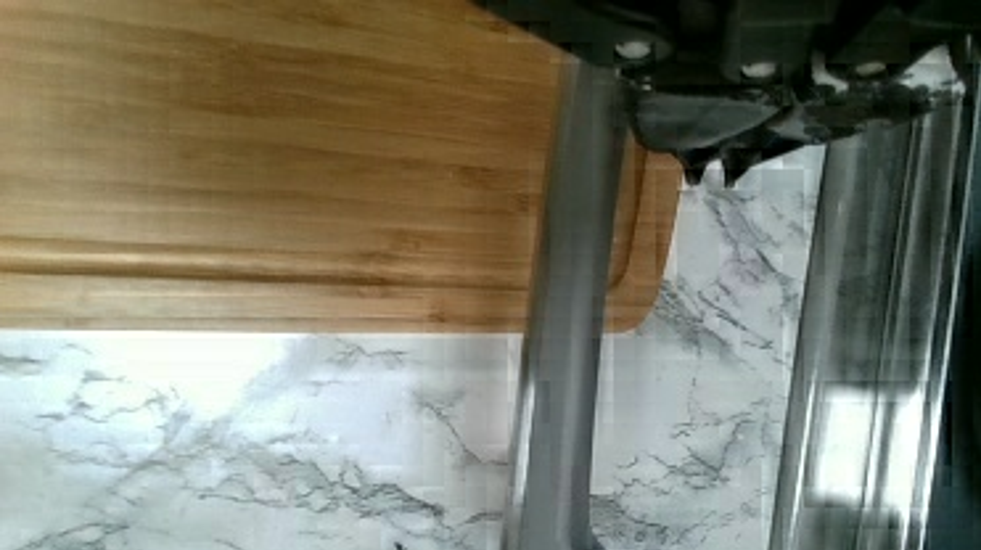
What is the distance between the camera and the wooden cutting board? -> 0.234 meters
